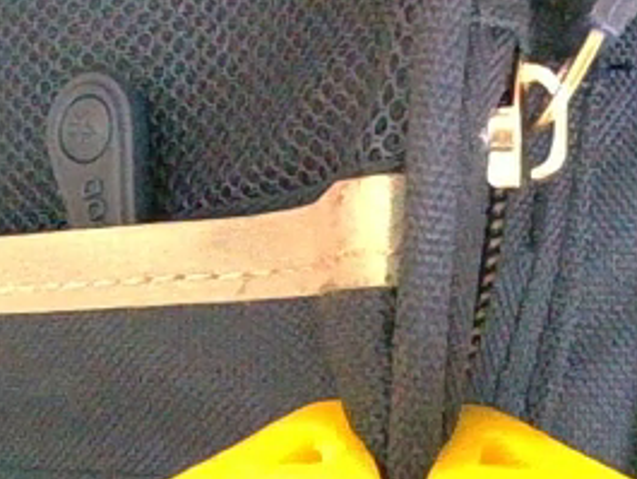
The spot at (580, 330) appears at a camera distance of 11.2 cm.
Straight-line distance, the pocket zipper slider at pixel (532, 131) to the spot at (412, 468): 3.4 cm.
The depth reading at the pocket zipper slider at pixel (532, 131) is 9.3 cm.
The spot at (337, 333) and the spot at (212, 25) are 4.3 cm apart.
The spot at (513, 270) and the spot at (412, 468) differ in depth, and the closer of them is the spot at (412, 468).
